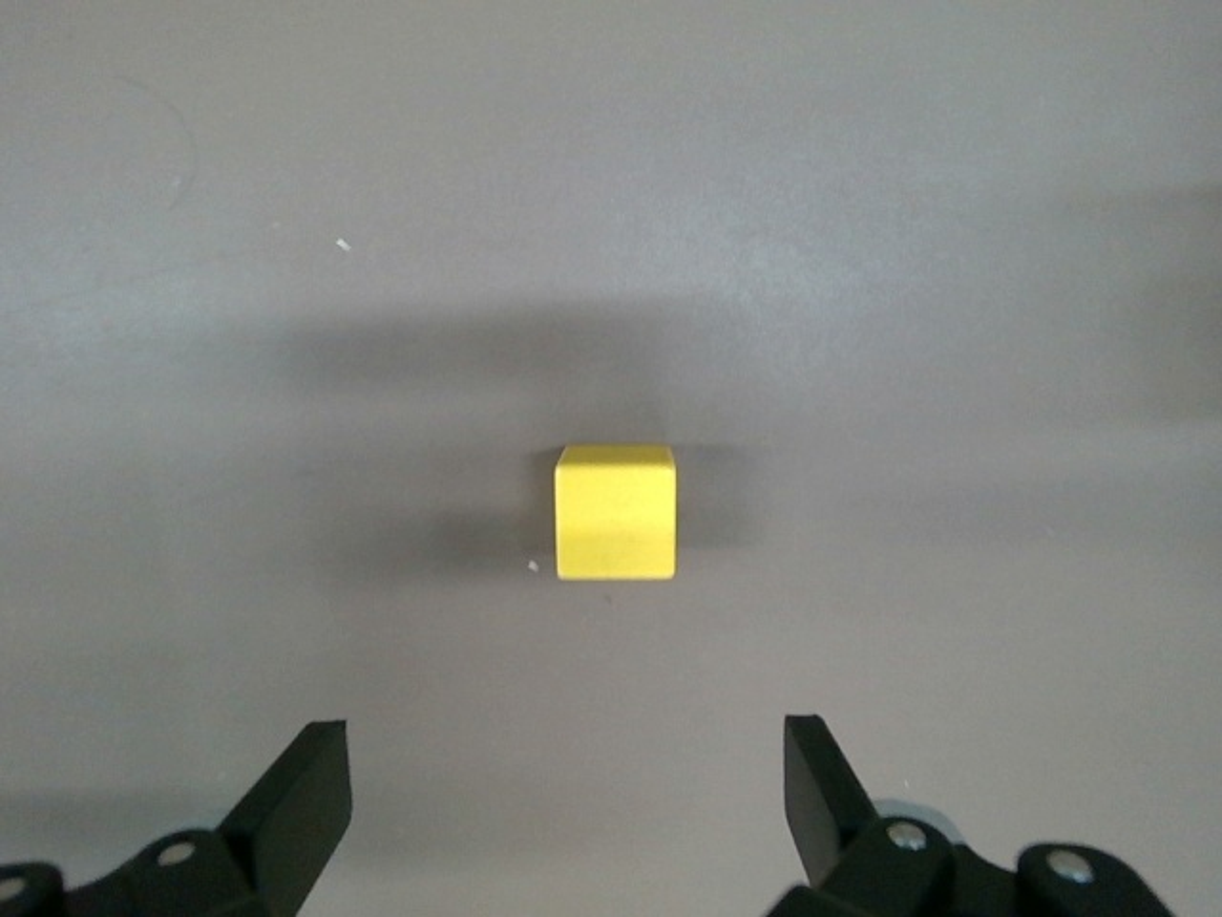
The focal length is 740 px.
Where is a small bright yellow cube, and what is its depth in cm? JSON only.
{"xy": [617, 491], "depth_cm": 30.1}
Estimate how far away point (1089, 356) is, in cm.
33.1
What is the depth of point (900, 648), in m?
0.361
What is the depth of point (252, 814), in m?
0.115
